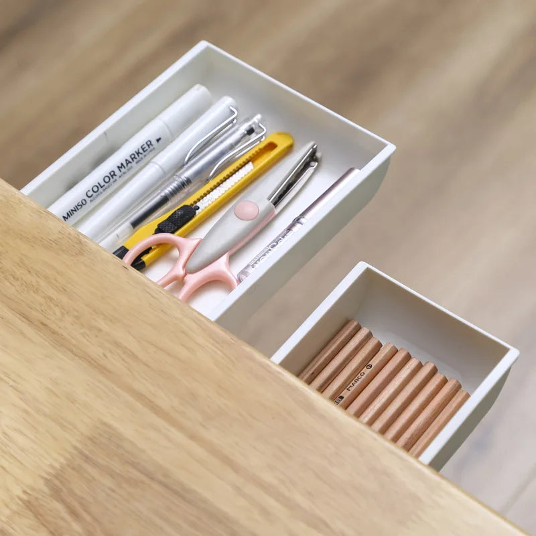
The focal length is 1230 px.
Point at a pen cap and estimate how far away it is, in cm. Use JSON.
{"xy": [193, 135], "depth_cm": 63.7}
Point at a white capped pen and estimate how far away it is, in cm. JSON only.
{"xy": [189, 178], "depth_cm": 62.1}
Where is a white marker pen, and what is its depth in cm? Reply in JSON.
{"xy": [131, 155], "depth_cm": 62.3}
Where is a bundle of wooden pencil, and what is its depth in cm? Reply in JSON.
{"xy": [384, 386], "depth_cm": 58.3}
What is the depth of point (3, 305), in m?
0.330
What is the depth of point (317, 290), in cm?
64.8
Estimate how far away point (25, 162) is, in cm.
70.4
